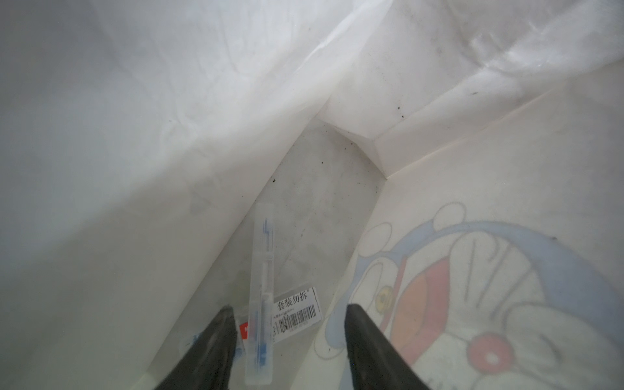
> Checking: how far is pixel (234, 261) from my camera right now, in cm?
About 20.5 cm.
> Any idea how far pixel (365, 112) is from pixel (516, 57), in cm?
About 9.8 cm.
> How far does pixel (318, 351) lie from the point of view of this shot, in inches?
About 7.5 in.
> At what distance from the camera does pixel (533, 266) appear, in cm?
About 9.0 cm.
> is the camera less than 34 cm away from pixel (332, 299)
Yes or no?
Yes.
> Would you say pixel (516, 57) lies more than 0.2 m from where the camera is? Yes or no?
No.
